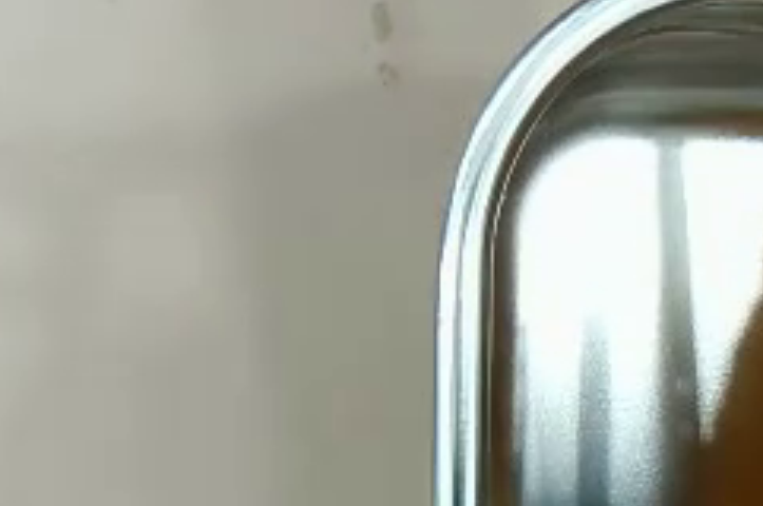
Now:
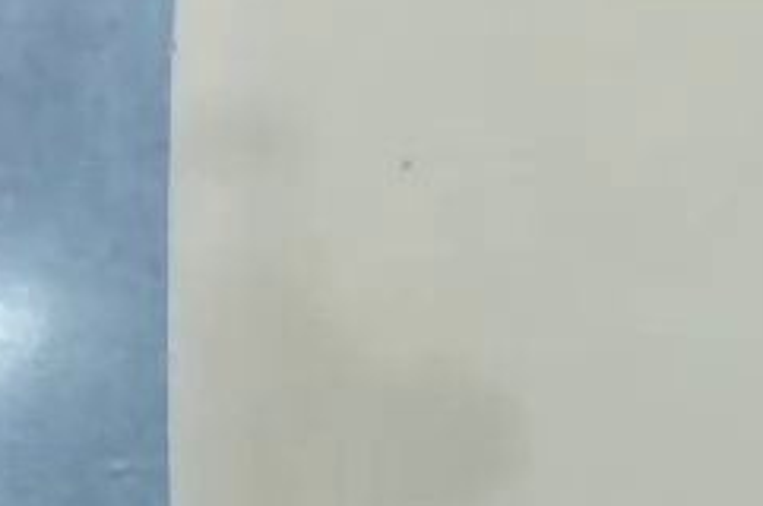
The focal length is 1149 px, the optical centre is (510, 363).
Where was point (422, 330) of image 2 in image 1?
out of view
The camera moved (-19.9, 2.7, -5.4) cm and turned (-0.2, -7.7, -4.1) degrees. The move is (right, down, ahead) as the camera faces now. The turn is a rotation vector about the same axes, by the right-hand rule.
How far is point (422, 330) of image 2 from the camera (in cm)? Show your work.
In image 1: out of view, so can't triangulate
Depth by eye ~ 35.9 cm
